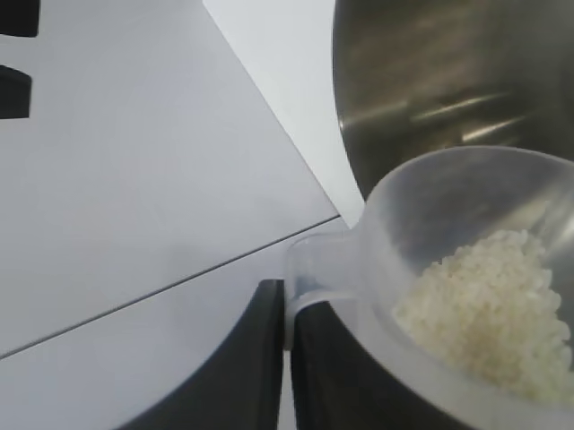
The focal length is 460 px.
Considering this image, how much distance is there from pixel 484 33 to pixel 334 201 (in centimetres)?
26.0

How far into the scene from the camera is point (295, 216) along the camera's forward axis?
1.504 ft

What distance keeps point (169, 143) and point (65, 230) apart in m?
0.132

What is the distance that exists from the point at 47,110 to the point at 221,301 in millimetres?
261

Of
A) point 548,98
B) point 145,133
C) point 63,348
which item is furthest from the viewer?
point 145,133

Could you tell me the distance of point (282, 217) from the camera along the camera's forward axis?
45.4cm

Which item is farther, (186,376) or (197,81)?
(197,81)

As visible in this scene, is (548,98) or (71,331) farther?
(71,331)

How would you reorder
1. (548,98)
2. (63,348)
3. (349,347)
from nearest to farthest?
1. (349,347)
2. (548,98)
3. (63,348)

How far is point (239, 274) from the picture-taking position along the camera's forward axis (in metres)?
0.409

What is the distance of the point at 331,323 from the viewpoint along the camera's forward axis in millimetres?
94

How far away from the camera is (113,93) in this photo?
0.492m

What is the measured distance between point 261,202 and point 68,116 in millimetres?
210

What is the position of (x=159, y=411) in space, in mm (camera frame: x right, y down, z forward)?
(-19, 29, 64)

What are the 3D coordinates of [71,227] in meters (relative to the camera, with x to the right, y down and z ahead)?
(-0.191, 0.023, 0.401)

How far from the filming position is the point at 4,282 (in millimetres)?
364

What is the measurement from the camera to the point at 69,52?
510 mm

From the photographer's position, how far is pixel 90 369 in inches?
13.72

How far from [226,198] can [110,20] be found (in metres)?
0.278

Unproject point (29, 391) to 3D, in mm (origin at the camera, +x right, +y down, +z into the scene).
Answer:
(-189, 136, 333)

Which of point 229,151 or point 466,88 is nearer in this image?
point 466,88

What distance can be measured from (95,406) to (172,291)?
0.099 metres

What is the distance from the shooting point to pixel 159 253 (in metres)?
0.407
